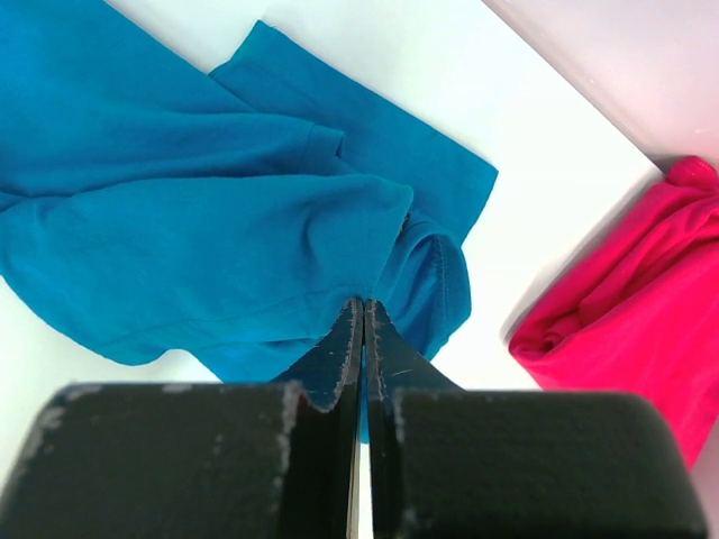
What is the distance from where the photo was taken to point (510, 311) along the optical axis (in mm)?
305

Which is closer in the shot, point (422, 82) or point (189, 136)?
point (189, 136)

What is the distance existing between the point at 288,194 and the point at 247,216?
0.021 meters

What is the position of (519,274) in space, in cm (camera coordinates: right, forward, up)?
(10.7, 30.2, -0.1)

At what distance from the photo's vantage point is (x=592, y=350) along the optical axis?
11.42 inches

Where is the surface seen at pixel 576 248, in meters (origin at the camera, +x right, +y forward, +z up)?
(0.154, 0.317, 0.018)

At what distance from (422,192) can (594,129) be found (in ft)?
0.482

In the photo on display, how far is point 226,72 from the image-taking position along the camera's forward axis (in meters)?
0.216

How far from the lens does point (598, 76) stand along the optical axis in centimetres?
30.0

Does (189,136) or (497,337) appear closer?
(189,136)

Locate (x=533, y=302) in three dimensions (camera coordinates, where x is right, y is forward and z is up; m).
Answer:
(0.119, 0.310, -0.021)

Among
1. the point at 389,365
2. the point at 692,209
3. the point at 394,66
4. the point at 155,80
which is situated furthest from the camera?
the point at 692,209

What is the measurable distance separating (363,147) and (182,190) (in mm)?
99

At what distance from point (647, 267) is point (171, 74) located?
319mm

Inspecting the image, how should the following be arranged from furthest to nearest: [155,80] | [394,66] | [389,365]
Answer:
1. [394,66]
2. [155,80]
3. [389,365]

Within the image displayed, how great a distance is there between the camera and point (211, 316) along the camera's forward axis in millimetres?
201

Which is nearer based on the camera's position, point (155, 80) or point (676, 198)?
point (155, 80)

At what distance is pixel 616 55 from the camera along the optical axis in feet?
0.937

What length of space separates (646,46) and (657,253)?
5.33 inches

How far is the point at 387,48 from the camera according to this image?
0.249 m

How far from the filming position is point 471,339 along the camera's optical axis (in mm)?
298

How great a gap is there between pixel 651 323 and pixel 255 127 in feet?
0.932

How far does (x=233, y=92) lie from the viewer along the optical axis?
216 mm
